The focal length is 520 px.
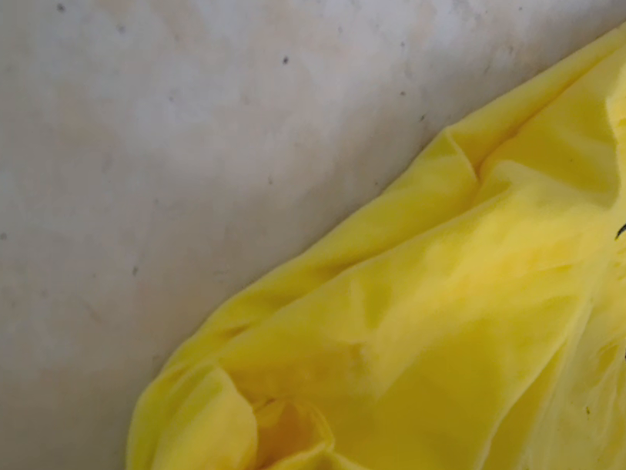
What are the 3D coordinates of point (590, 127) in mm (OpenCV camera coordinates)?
(76, -28, 170)

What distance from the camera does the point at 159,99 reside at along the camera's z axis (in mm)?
85

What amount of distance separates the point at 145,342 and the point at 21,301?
2.7 centimetres

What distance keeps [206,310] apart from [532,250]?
0.093m

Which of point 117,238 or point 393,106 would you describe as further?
point 393,106

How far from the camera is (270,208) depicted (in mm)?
111

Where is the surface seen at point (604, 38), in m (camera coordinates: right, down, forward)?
(0.089, -0.057, 0.191)

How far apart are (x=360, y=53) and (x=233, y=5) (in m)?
0.036

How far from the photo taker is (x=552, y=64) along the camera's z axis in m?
0.187

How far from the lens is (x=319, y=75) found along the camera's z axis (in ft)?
0.365

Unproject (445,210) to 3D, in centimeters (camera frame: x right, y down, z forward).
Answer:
(3.1, -0.5, 13.8)

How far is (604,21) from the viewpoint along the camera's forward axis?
0.206 metres

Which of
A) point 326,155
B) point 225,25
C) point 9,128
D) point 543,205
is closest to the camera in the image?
point 9,128

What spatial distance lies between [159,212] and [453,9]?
0.089 metres

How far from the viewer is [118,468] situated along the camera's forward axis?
0.331 ft

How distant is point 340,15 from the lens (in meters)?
0.111

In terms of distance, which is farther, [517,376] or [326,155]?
[517,376]

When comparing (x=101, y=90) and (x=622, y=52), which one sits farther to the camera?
(x=622, y=52)

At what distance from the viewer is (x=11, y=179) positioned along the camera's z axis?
2.73 inches

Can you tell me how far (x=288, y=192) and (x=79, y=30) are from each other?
0.177 feet

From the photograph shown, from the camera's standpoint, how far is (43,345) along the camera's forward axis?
0.263 feet

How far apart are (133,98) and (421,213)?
0.077 metres

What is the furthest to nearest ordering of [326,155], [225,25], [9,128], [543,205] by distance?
[543,205], [326,155], [225,25], [9,128]
